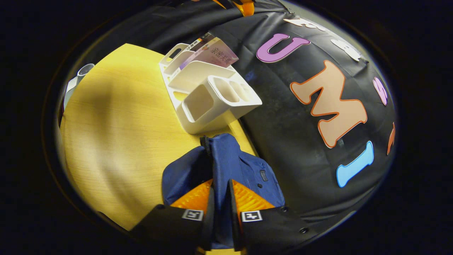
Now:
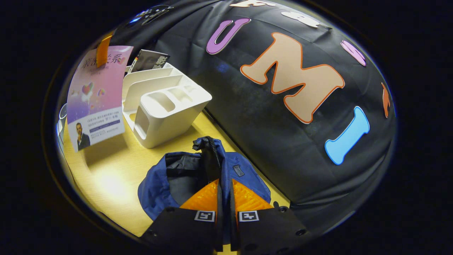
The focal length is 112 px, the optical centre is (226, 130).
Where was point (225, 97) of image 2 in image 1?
[265, 106]
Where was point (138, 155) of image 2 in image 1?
[177, 138]
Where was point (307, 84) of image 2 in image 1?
[340, 113]
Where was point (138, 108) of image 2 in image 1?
[199, 88]
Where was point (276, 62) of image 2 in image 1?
[321, 88]
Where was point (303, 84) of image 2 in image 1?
[337, 113]
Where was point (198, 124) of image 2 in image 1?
[232, 125]
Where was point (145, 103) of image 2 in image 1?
[213, 85]
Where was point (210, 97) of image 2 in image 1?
[260, 102]
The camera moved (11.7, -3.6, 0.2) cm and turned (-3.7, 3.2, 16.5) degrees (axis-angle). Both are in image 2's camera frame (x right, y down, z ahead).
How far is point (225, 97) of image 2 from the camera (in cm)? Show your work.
Same point in image 1: (265, 106)
Lens distortion: too large to triangulate
Estimated depth ≈ 50.1 cm
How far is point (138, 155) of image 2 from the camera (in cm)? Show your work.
Same point in image 1: (177, 138)
Lens distortion: too large to triangulate
Estimated depth ≈ 22.5 cm
